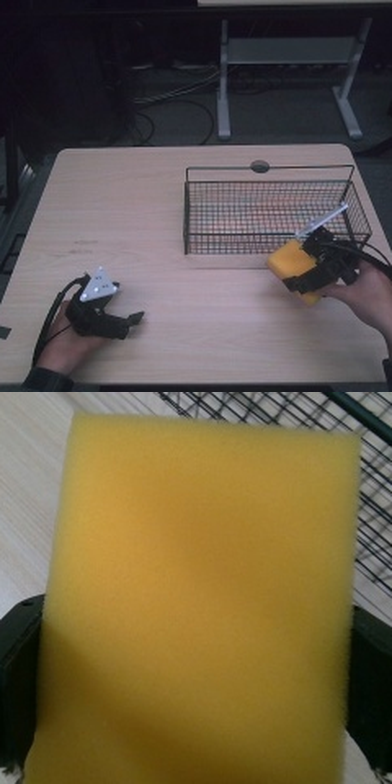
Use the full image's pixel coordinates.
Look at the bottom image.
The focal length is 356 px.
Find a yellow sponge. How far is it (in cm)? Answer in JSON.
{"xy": [203, 605], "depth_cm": 6.9}
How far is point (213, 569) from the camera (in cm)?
6.9
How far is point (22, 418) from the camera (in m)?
0.203
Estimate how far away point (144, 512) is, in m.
0.070
